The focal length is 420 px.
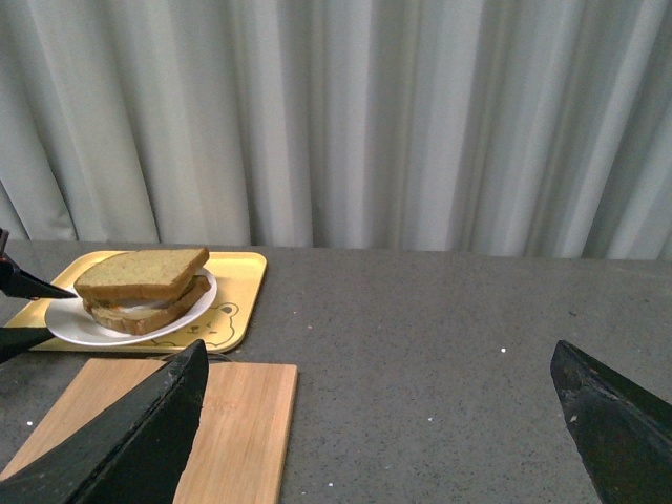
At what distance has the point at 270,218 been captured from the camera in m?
0.724

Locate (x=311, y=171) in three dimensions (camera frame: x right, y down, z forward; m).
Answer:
(-0.042, -0.142, 0.695)

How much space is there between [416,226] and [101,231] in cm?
55.8

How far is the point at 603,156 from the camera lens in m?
0.619

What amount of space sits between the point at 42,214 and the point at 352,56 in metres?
0.587

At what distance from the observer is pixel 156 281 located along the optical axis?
0.489 metres

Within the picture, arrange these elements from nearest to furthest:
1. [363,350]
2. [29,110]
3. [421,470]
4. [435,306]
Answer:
[421,470] < [363,350] < [435,306] < [29,110]

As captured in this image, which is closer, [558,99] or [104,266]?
[104,266]

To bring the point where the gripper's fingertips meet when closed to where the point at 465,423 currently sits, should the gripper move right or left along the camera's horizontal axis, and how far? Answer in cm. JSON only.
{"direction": "right", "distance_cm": 12.0}

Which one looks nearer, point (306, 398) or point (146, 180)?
point (306, 398)

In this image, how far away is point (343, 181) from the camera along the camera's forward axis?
694mm

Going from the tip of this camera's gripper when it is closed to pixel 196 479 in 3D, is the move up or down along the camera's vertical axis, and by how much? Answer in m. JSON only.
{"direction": "down", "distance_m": 0.162}

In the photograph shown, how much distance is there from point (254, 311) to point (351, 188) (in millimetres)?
259

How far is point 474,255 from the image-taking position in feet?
2.329

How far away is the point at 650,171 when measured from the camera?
62.5 cm

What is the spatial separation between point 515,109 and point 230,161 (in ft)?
1.458

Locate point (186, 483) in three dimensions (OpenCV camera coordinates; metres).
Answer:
(-0.124, 0.187, 0.342)

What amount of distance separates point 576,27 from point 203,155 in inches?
21.76

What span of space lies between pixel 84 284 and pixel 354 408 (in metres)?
0.345

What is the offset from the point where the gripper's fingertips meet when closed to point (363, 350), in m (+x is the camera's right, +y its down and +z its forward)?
(0.025, 0.090, 0.405)

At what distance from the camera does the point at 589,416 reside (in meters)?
0.086

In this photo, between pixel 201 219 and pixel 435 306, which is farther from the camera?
pixel 201 219

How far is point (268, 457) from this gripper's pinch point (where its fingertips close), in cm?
30.1

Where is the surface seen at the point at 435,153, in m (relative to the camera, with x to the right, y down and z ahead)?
(0.154, -0.161, 0.653)

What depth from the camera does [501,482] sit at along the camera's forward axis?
0.361 meters

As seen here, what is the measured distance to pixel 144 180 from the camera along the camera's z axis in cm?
70.3

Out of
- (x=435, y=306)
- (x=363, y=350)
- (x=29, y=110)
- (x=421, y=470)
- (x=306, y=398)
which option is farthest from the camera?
(x=29, y=110)
